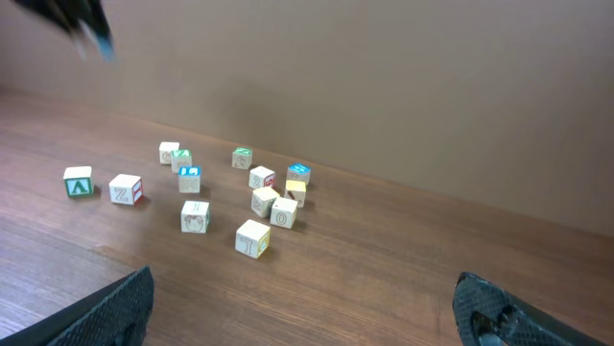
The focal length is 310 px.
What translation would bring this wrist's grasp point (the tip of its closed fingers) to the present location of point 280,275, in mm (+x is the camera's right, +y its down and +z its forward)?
(-26, 80, 253)

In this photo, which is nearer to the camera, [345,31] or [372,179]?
[345,31]

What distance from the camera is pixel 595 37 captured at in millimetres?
451

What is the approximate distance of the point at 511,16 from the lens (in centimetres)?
46.9

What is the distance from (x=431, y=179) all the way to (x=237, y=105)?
41.7 centimetres

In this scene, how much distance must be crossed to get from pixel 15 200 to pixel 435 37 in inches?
25.54

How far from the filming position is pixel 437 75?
526mm

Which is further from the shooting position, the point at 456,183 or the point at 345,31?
the point at 456,183

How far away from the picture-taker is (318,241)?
1.350 ft

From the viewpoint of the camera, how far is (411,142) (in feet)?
1.907

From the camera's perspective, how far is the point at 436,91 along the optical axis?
1.759 feet

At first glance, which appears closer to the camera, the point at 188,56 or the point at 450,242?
the point at 450,242

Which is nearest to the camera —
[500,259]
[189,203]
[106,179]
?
[189,203]

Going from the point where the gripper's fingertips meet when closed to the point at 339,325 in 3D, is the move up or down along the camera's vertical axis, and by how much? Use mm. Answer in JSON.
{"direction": "down", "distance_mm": 113}

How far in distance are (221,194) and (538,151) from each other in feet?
1.757

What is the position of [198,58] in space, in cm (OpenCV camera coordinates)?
(-21.7, -23.3, 63.4)

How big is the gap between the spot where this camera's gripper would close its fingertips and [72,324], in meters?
0.057

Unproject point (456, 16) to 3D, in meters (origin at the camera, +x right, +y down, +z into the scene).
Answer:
(0.241, -0.245, 0.488)

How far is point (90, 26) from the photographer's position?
380mm

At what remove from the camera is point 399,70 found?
0.540 metres

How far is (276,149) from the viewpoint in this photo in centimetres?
66.7

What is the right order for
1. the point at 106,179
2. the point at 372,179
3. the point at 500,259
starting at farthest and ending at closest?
the point at 372,179, the point at 106,179, the point at 500,259

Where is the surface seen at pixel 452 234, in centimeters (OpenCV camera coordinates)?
(22.8, 9.5, 47.6)

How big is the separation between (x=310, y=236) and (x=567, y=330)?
14.30 inches

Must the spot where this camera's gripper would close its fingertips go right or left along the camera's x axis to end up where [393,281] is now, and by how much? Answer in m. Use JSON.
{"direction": "right", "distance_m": 0.106}

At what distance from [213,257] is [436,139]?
43.4 cm

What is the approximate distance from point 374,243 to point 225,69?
1.459 ft
